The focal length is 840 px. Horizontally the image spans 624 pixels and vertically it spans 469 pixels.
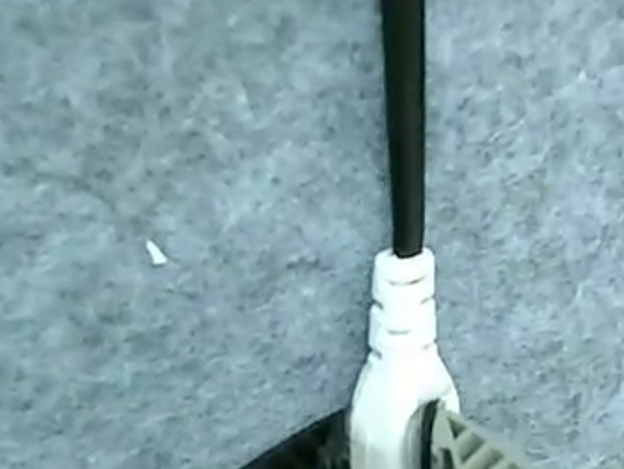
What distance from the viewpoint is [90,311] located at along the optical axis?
0.361ft

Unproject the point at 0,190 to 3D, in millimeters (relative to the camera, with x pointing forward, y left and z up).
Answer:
(101, 35, 5)

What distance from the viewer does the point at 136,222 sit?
0.350 feet

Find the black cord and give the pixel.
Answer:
(401, 56)

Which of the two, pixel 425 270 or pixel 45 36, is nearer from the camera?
pixel 45 36

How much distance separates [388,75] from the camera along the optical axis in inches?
4.14

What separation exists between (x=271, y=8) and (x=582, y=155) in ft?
0.160

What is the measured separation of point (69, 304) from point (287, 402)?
3.4 centimetres

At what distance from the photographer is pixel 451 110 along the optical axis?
111mm

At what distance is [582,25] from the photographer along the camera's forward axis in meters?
0.110

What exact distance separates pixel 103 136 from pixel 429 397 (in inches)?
2.27

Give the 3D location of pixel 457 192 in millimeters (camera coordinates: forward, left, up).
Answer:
(116, -20, 6)

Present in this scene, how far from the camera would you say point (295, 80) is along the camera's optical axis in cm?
10.4

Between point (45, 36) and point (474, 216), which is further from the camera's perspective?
point (474, 216)

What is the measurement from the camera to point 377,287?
11.7 cm

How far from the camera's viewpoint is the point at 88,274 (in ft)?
0.354

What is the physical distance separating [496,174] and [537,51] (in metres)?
0.017

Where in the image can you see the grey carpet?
(34,93)

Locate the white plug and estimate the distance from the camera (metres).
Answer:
(399, 401), 0.120 metres

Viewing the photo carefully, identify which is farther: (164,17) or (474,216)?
(474,216)
